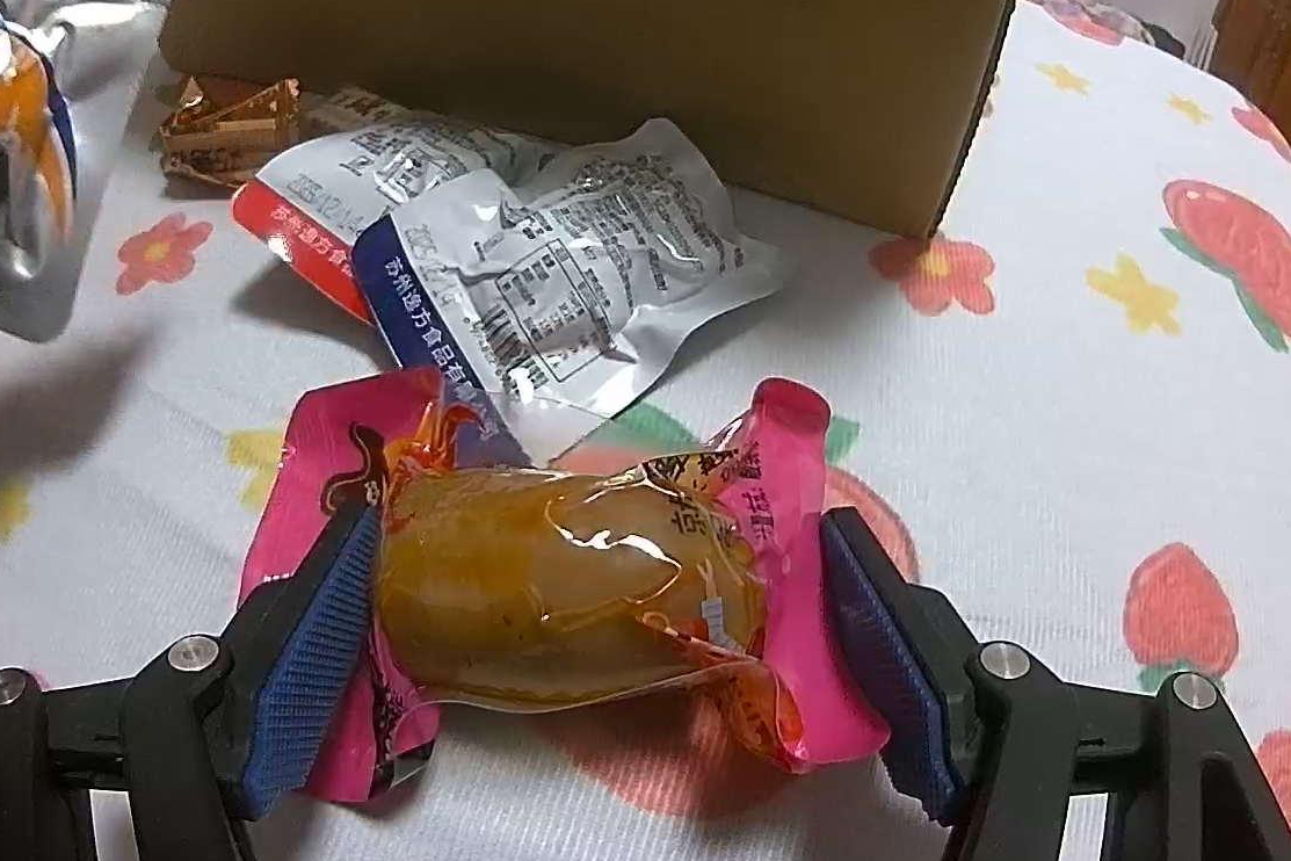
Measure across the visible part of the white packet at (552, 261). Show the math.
True size ≈ 6.0 cm
Endpoints: (484, 172), (648, 387)
Size in pixels = √((648 - 484)² + (387 - 172)²) = 270 px
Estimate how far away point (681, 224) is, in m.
0.154
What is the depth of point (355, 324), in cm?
16.1
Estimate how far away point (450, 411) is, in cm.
12.5
